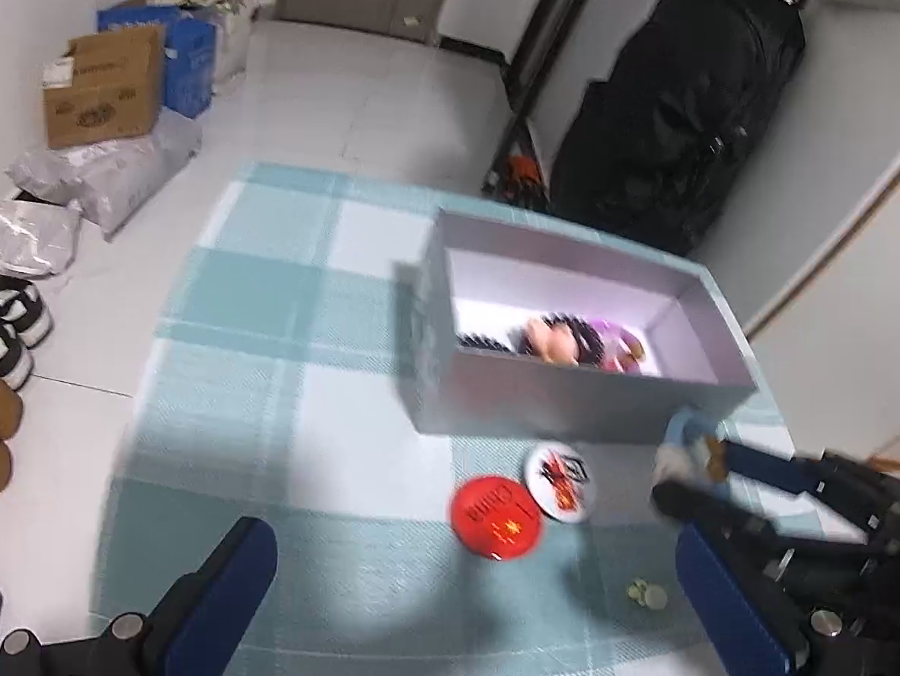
The direct distance between the box at column 489, row 274 and the black bag at column 658, row 140 works out to 0.34 meters.
The red disc lies at roughly 0.20 meters from the camera.
Out of the box at column 489, row 274 and the white badge at column 556, row 471, the one further from the camera is the box.
The range from the camera to the black bag is 0.45 meters.
The breadth of the red disc is about 0.04 meters.
